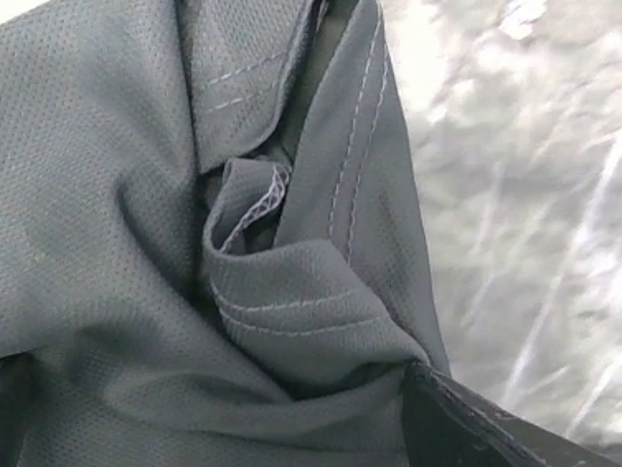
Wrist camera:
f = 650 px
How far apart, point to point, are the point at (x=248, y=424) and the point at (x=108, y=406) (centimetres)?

The distance is about 3.3 centimetres.

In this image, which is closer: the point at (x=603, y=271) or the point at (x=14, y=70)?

The point at (x=14, y=70) is closest.

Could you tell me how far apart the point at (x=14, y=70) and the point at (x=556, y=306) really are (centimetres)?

That's roughly 14.2 centimetres.

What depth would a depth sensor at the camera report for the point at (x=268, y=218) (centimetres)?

Depth: 14.5 centimetres.

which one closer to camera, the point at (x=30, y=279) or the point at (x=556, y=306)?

The point at (x=30, y=279).

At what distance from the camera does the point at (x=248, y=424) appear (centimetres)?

14.5 centimetres, roughly.

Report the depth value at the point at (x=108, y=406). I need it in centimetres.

14.1 centimetres from the camera.

